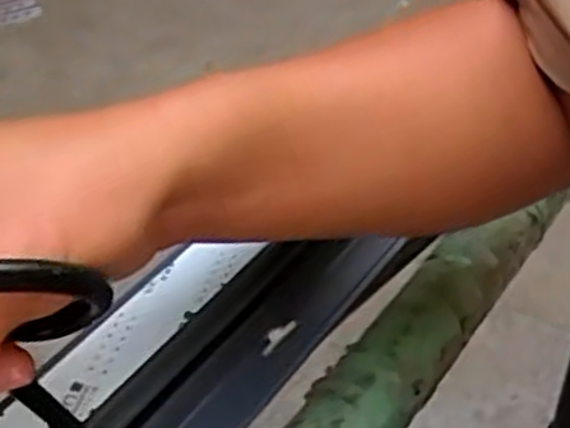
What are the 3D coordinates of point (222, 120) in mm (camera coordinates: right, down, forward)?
(-24, -36, 325)

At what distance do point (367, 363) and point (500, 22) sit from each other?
199mm

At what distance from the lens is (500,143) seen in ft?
1.31

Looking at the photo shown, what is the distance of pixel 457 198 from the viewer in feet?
1.32

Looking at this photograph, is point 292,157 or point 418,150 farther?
point 418,150

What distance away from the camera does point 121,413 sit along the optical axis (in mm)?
384

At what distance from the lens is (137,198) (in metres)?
0.29

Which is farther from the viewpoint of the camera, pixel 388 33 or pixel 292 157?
pixel 388 33

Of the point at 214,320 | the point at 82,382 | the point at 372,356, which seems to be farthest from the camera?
the point at 372,356

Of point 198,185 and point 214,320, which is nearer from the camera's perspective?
point 198,185

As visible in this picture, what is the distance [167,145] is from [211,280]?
0.13 metres

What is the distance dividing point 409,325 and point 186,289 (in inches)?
5.91

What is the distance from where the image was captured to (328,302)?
1.656 ft

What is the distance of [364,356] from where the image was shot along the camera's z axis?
0.49 m

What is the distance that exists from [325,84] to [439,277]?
20.5cm

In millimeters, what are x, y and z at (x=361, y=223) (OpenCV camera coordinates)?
(34, 4, 384)

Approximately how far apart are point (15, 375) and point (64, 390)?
97 millimetres

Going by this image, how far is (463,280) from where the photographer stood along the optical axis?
1.745ft

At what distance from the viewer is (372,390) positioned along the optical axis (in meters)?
0.47

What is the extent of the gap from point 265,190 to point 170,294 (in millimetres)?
97

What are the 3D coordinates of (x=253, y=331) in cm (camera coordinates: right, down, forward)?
(-1.8, 6.3, 47.6)

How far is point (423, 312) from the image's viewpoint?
509mm

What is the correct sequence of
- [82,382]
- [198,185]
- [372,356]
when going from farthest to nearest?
[372,356] > [82,382] > [198,185]
